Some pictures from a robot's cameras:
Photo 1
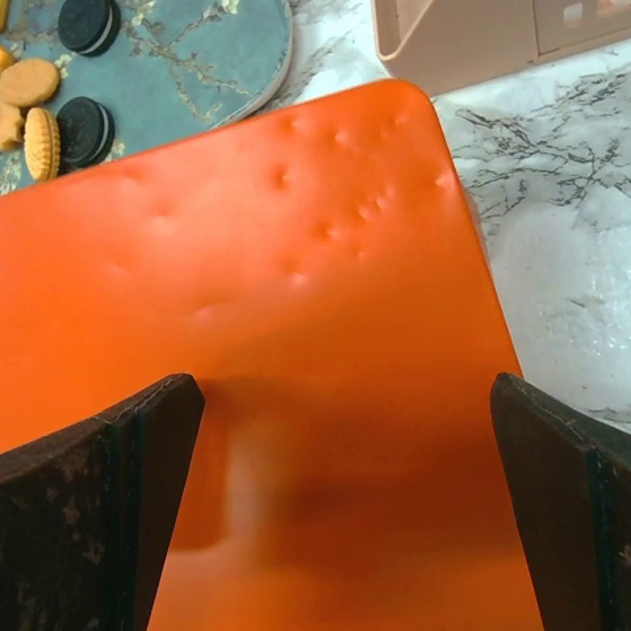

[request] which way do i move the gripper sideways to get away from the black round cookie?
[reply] Right
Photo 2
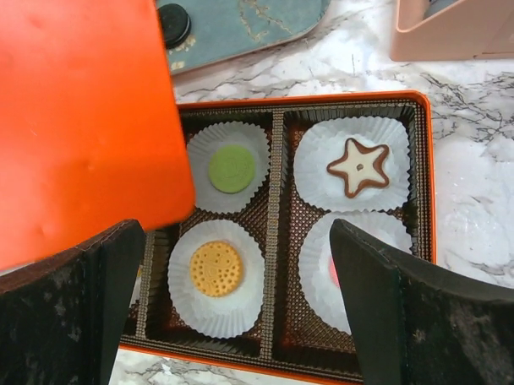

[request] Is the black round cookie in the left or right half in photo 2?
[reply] Left
